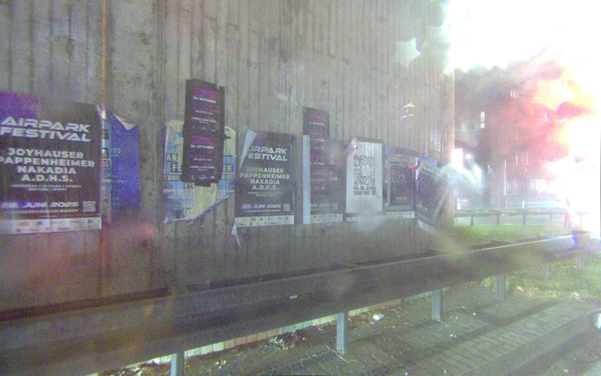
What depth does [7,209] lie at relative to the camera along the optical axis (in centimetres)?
192

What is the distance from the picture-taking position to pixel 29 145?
195 cm

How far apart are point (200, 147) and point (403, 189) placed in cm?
254

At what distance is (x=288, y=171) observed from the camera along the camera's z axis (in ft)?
9.82

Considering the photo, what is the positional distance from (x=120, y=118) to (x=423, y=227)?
3.45 m

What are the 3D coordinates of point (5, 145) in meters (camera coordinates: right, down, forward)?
(-1.84, -0.27, 1.90)

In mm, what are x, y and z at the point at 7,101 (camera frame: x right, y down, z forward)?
(-1813, -527, 1896)

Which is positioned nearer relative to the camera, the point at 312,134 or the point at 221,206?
the point at 221,206

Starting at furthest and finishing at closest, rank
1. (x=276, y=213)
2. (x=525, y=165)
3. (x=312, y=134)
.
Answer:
(x=525, y=165)
(x=312, y=134)
(x=276, y=213)

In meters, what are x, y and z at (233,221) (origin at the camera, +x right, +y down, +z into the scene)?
(-0.61, 0.26, 2.69)

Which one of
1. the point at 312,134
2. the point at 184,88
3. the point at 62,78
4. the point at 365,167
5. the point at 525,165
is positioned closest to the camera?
the point at 62,78

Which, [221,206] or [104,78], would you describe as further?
[221,206]

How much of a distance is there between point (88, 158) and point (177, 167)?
0.58 m

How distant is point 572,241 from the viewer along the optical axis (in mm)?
4555

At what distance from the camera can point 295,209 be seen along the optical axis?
9.92 feet

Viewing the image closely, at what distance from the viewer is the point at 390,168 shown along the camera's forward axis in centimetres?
376

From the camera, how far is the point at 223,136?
263cm

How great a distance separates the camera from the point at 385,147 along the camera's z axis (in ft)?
12.2

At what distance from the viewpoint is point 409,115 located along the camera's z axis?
13.0 feet

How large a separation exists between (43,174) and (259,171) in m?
1.53

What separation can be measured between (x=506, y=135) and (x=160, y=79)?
52.8 meters

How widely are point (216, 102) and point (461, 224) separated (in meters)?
11.8
